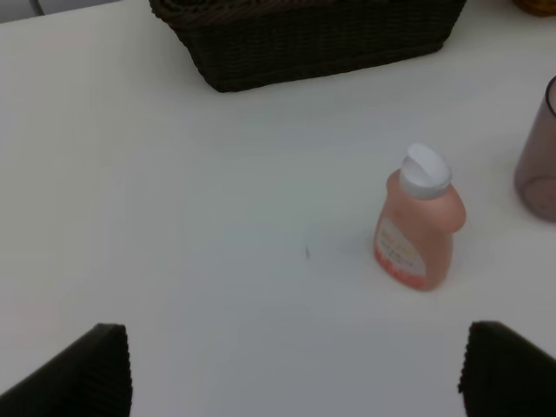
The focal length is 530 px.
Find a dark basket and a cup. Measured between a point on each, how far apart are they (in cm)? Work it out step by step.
Dark basket: pixel (304, 39), depth ≈ 45.5 cm
Cup: pixel (539, 155), depth ≈ 35.8 cm
Gap across the image ≈ 18.9 cm
Depth gap = 45.5 - 35.8 = 9.7 cm
Straight-line distance = √(gap across the image² + depth gap²) = √(18.9² + 9.7²) = 21.2 cm
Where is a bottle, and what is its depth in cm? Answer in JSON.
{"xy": [417, 231], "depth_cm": 31.9}
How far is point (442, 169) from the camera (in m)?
0.293
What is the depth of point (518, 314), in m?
0.358
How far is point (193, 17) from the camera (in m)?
0.402
